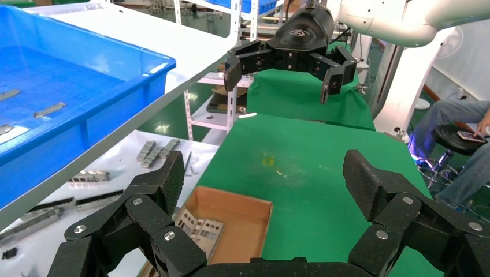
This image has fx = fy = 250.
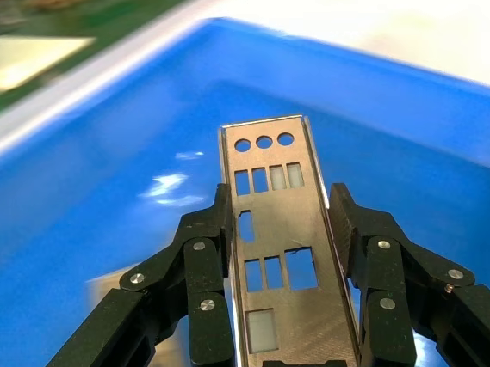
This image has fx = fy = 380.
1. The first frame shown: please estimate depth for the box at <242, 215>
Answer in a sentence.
I'd estimate 568 mm.
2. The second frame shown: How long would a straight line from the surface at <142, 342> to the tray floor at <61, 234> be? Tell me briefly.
Somewhere around 222 mm.
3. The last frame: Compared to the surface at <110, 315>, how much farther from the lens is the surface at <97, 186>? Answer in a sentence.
Depth difference is 233 mm.
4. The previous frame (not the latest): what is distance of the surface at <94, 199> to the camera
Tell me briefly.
723 mm, roughly.
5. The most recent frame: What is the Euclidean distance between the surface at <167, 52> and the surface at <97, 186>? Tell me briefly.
Around 155 mm.
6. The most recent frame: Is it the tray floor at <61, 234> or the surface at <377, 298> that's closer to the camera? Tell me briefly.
the surface at <377, 298>
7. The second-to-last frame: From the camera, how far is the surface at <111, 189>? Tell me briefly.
Roughly 785 mm.
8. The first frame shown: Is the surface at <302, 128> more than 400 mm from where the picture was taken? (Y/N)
Y
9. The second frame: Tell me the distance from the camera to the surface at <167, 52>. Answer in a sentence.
The depth is 383 mm.
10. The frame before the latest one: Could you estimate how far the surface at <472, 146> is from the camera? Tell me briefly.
Around 1649 mm.
